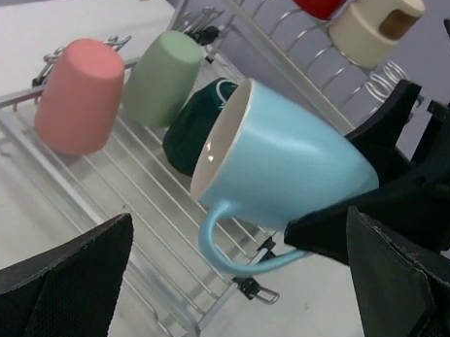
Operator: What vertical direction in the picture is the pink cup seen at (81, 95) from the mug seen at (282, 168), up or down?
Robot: up
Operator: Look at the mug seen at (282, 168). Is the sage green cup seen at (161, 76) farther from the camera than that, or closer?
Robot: farther
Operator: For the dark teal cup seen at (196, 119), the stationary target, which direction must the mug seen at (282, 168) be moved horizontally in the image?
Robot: left
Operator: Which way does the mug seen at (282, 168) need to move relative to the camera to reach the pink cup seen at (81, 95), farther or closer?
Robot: farther
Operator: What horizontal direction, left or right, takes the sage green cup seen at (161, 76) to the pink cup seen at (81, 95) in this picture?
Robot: left
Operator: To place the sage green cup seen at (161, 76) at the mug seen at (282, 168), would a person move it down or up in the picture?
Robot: down
